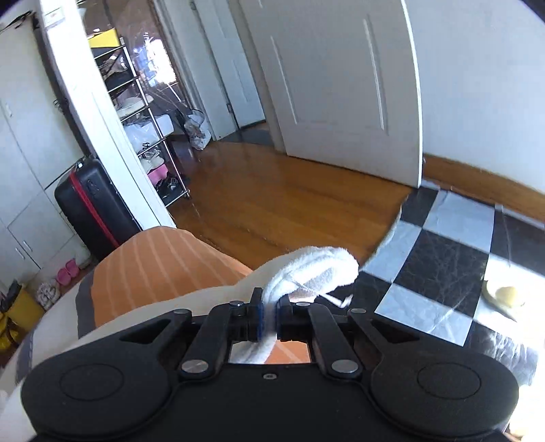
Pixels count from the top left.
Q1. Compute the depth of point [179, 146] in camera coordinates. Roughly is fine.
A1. I'd estimate 215 centimeters.

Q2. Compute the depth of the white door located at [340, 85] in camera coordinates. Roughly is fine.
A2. I'd estimate 90 centimeters.

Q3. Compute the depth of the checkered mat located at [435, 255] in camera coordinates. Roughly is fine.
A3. I'd estimate 73 centimeters.

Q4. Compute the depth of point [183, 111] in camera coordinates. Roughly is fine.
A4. I'd estimate 204 centimeters.

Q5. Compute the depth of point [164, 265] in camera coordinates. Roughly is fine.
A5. I'd estimate 31 centimeters.

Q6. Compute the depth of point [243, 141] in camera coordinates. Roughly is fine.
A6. I'd estimate 206 centimeters.

